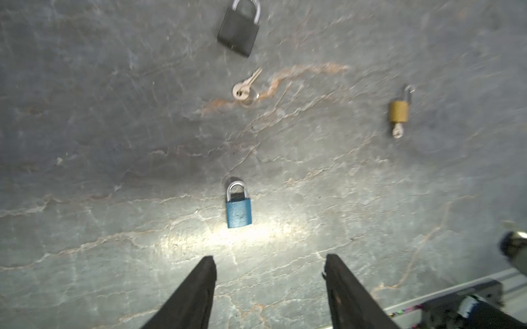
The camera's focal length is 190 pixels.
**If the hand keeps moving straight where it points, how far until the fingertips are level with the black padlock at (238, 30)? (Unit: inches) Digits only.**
5.7

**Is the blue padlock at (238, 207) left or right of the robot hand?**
left

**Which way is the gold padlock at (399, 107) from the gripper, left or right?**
right

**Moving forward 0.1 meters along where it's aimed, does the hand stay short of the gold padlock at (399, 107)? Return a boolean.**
True

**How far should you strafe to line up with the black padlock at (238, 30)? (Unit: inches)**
left 0.9

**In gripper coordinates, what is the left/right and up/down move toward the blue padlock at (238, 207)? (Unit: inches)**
left 1.0, down 1.3

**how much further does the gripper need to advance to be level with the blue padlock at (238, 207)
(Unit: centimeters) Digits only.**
8.4

